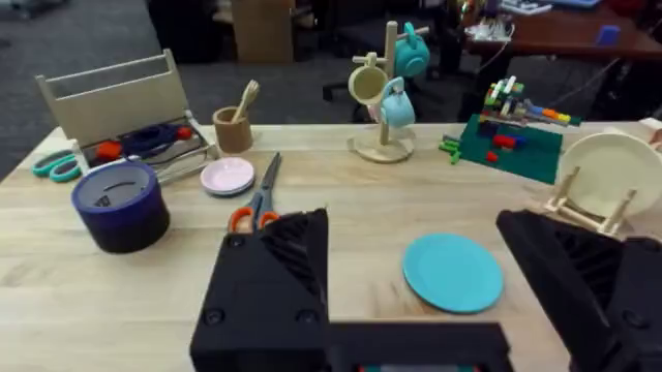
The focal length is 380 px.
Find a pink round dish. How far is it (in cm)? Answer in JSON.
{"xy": [229, 174], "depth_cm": 58.6}
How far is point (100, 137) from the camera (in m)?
0.594
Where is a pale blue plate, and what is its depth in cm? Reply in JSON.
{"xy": [453, 275], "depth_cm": 44.8}
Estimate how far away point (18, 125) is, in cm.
240.4
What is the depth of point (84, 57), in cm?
327.3
